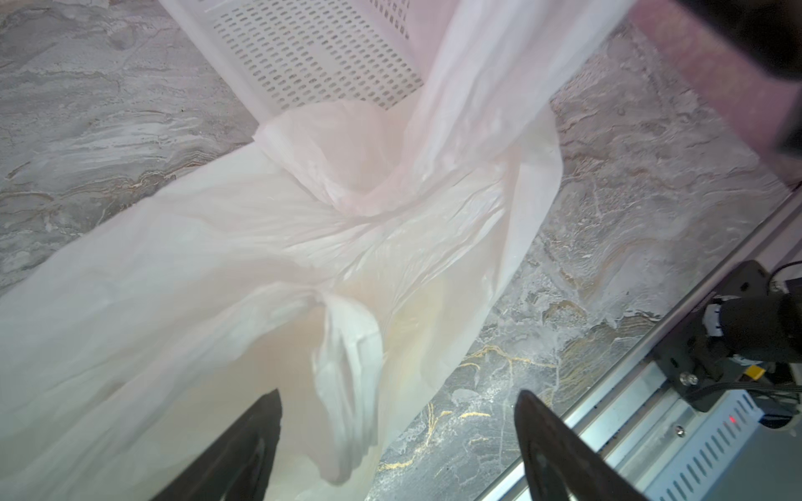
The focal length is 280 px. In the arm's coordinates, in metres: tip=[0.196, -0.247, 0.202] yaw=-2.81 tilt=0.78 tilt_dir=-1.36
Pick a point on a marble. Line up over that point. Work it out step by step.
Marble: pixel (121, 110)
Spot straight below the gripper: (370, 363)
Offset right in the picture ~ -0.289 m
Offset up in the picture ~ 0.254 m
Picture right, in the arm's axes = (cos(yaw), sin(yaw)) = (cos(-2.81), sin(-2.81)) = (-0.946, -0.326)
Picture up, in the arm's axes = (-sin(yaw), cos(yaw)) = (0.326, -0.946)
Move = offset right * picture right + offset up * picture up = -0.289 * (-0.946, -0.326) + 0.254 * (0.326, -0.946) = (0.356, -0.146) m
New position = tip + move = (0.196, -0.247) + (0.356, -0.146) = (0.552, -0.393) m
Length of the move = sqrt(0.356**2 + (-0.146)**2) = 0.385 m
Already lined up (within 0.02 m)? 0.385 >= 0.02, so no
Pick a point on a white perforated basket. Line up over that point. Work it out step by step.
White perforated basket: pixel (293, 53)
Spot straight below the gripper: (370, 363)
Offset right in the picture ~ -0.107 m
Offset up in the picture ~ 0.349 m
Picture right, in the arm's axes = (cos(yaw), sin(yaw)) = (cos(-2.81), sin(-2.81)) = (-0.946, -0.326)
Picture up, in the arm's axes = (-sin(yaw), cos(yaw)) = (0.326, -0.946)
Move = offset right * picture right + offset up * picture up = -0.107 * (-0.946, -0.326) + 0.349 * (0.326, -0.946) = (0.215, -0.295) m
New position = tip + move = (0.196, -0.247) + (0.215, -0.295) = (0.411, -0.542) m
Length of the move = sqrt(0.215**2 + (-0.295)**2) = 0.365 m
Already lined up (within 0.02 m)? 0.365 >= 0.02, so no
